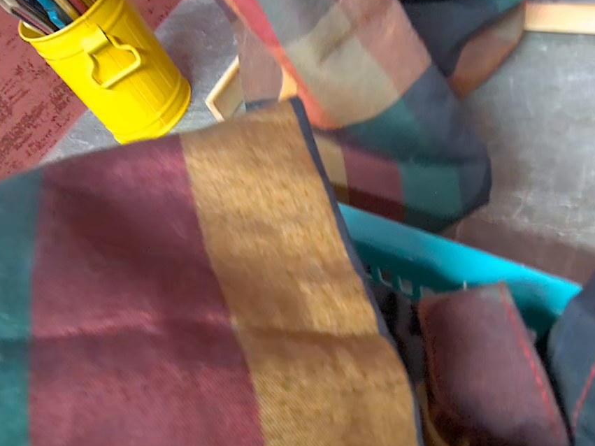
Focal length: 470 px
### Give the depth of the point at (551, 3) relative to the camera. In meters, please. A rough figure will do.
0.36

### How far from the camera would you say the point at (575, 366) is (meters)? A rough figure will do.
0.12

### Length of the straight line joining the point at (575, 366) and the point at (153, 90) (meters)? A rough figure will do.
0.43

